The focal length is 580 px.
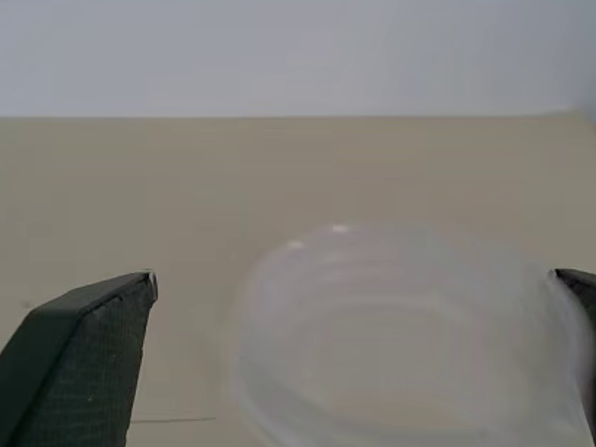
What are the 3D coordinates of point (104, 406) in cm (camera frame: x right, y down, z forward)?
(-2.6, 2.5, 7.8)

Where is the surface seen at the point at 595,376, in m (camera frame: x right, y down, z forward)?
(0.045, 0.023, 0.084)

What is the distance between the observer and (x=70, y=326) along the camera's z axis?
0.071 meters

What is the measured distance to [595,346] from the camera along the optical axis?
8.4cm

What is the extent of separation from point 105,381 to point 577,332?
0.235 ft

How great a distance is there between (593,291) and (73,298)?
3.10 inches

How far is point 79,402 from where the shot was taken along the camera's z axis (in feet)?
0.228

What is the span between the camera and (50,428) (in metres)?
0.063

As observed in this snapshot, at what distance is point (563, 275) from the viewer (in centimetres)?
10.0

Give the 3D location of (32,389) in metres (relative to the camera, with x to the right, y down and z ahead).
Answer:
(-0.029, 0.018, 0.062)

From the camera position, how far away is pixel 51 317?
0.075 m

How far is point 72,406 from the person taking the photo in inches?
2.67

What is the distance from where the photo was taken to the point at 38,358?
67 millimetres

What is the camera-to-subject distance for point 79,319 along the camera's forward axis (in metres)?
0.073
